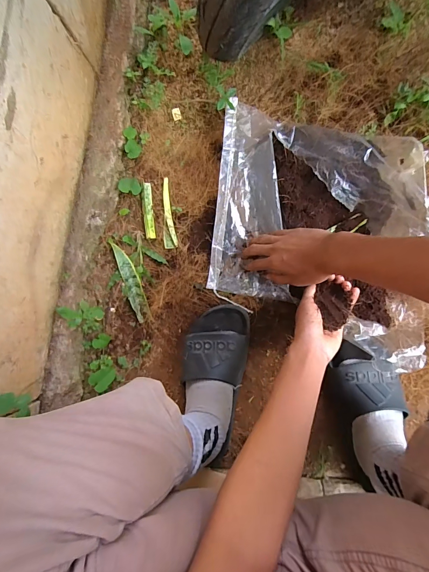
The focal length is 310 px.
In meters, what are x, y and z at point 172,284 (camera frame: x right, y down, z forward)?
(-0.078, -0.003, 0.575)

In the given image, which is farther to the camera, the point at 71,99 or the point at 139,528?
the point at 71,99

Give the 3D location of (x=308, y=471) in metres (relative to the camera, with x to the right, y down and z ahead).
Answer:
(0.173, 0.342, 0.571)

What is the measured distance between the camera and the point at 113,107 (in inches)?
22.29

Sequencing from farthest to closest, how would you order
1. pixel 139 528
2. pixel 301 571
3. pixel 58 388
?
pixel 58 388
pixel 301 571
pixel 139 528

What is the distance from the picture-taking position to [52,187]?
1.616 ft

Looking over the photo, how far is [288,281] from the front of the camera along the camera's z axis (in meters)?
0.49

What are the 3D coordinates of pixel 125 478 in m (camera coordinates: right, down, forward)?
(-0.066, 0.144, 0.232)

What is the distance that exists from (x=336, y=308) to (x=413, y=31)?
0.54 metres

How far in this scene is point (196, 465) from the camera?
16.14 inches

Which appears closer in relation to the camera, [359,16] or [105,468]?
[105,468]

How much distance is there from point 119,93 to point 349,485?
0.82 meters

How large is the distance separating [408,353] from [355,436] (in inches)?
6.46

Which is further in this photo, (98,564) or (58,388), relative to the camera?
(58,388)

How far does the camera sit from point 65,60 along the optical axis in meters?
0.47

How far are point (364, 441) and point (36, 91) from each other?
28.26 inches

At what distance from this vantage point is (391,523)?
0.28 metres

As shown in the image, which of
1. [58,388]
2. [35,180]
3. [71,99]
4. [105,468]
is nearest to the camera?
[105,468]

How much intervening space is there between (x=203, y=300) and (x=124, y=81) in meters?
0.43

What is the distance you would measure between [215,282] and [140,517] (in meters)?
0.39

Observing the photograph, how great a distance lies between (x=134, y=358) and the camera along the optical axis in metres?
0.61

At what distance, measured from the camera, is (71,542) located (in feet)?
0.56

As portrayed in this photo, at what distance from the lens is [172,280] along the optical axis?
1.891 ft
